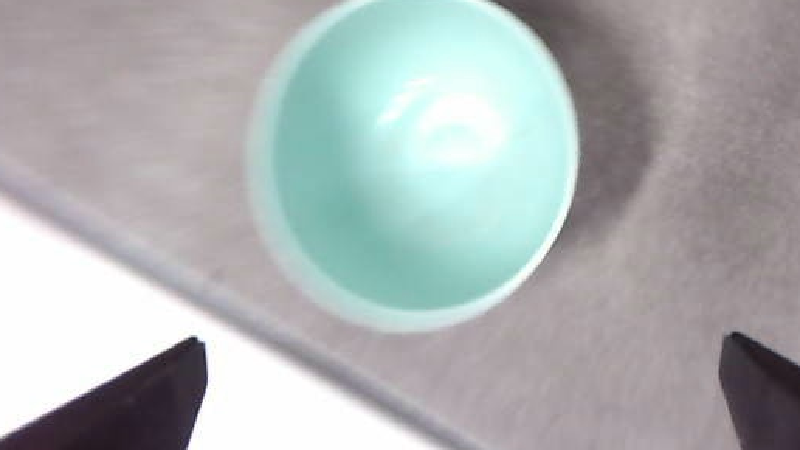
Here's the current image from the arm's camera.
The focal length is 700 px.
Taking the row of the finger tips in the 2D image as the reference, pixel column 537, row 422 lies below it.
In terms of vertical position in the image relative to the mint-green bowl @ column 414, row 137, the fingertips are further down.
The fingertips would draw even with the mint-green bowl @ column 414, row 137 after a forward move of 18.6 cm.
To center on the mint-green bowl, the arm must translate left.
